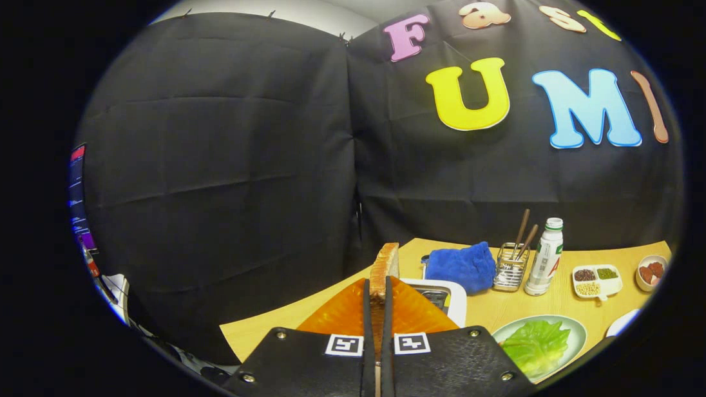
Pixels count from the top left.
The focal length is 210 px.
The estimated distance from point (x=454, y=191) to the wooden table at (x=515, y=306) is 49.0 centimetres.
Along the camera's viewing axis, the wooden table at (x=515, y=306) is 26.8 centimetres out.
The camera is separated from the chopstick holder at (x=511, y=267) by 33.3 centimetres.
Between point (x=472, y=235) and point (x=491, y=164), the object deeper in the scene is point (x=472, y=235).
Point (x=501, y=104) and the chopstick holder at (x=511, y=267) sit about 55.7 centimetres from each other.
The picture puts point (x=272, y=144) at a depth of 74.6 centimetres.
